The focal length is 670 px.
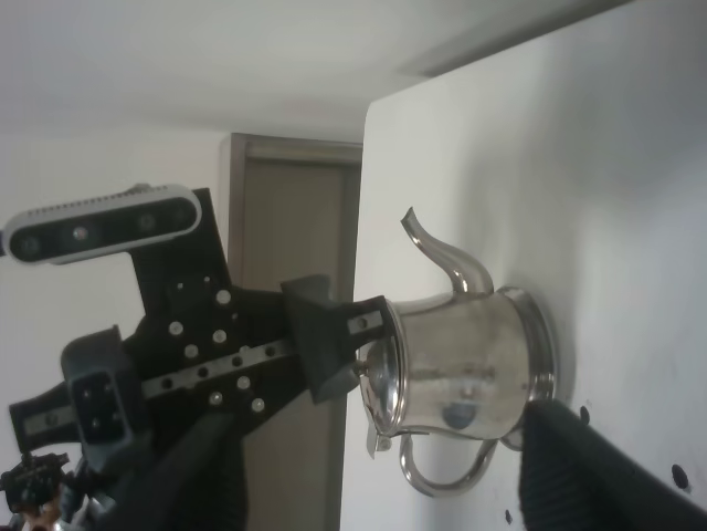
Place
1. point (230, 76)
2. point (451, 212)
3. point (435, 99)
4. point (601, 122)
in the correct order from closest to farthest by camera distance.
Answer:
point (601, 122) → point (451, 212) → point (435, 99) → point (230, 76)

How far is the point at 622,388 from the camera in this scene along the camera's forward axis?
33.9 cm

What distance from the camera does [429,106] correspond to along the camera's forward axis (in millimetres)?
609

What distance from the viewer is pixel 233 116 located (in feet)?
2.660

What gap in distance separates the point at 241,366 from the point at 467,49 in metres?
0.370

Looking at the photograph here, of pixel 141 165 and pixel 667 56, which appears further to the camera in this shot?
pixel 141 165

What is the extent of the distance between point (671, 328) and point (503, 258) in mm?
162

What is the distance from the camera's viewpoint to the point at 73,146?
0.888 meters

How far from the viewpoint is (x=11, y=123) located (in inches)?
34.60

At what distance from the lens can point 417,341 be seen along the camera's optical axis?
338 millimetres

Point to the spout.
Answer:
[442,252]

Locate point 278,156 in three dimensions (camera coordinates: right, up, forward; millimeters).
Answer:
(-109, 156, 956)

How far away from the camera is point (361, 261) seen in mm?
806

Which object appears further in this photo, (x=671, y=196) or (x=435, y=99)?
(x=435, y=99)

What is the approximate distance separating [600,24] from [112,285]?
2.385 ft

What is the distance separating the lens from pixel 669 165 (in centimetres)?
31.5

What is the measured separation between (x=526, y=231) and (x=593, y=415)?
0.126 meters

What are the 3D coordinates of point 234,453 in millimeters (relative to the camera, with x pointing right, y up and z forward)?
(-18, -27, 99)
